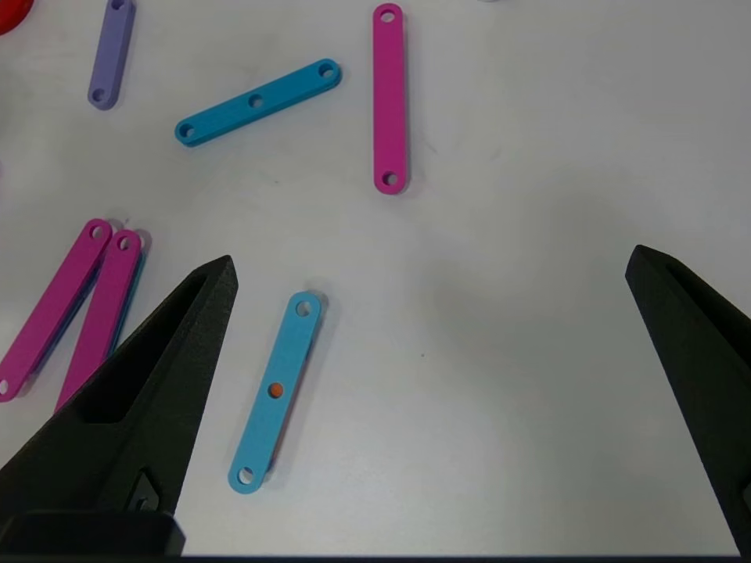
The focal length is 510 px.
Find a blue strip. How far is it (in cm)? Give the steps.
Position in the image: (304, 311)
Endpoints: (241, 492), (311, 293)
Span in the image = √((311 − 241)² + (492 − 293)²) = 211 px
Real span ≈ 11.9 cm
Distance from the camera = focal length × real span ÷ span in the image = 510 × 11.9 ÷ 211 = 28.8 cm
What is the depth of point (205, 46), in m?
0.357
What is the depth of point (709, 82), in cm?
31.2
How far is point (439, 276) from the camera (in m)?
0.309
